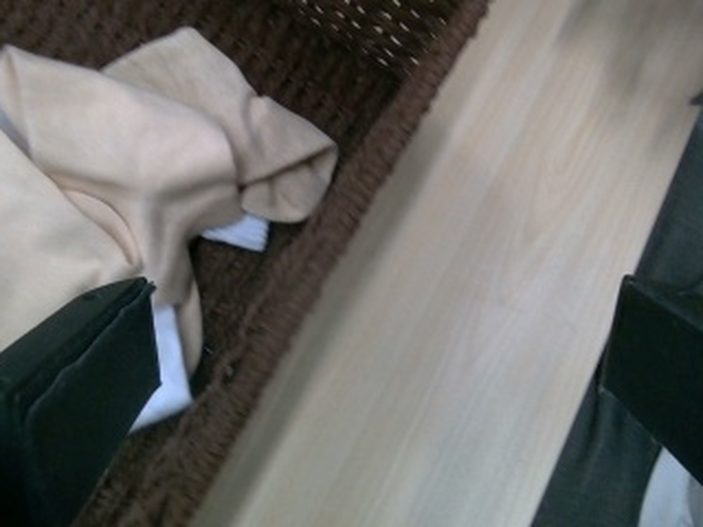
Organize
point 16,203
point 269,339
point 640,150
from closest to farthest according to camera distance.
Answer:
1. point 269,339
2. point 16,203
3. point 640,150

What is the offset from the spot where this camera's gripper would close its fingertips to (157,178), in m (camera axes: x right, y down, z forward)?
(-0.089, -0.044, 0.089)

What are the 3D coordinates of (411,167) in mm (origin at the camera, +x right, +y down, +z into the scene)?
(35, -56, 283)

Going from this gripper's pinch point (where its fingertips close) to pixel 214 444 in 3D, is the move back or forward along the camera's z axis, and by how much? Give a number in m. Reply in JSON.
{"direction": "forward", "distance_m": 0.019}

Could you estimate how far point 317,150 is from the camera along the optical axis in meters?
0.242

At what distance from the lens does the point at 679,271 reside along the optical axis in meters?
0.396

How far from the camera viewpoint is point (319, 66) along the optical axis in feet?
0.900

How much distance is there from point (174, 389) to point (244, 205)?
0.093 meters

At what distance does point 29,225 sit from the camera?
195 millimetres

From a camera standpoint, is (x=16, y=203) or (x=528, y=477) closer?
(x=16, y=203)

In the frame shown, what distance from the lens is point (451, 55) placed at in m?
0.165

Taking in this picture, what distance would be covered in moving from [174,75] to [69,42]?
0.236 ft

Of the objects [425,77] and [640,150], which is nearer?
[425,77]

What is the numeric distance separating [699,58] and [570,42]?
104mm

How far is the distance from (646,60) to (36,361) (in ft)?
1.318

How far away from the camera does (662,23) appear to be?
34.6 cm

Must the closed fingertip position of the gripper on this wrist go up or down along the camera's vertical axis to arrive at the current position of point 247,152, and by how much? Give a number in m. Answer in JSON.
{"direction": "up", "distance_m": 0.061}

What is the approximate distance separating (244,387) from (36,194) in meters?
0.134

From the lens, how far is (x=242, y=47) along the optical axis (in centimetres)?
26.8

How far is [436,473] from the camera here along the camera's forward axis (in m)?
0.257

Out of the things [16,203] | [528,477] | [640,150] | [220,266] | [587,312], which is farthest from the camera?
[640,150]

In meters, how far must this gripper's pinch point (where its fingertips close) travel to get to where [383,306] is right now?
0.153

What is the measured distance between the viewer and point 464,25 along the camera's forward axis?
16.7 cm

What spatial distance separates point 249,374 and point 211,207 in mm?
109

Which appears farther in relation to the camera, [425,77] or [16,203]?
[16,203]

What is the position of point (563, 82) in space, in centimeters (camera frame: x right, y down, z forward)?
(14.0, -12.0, 31.9)

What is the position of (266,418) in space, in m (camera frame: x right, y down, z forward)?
(-0.043, 0.079, 0.243)
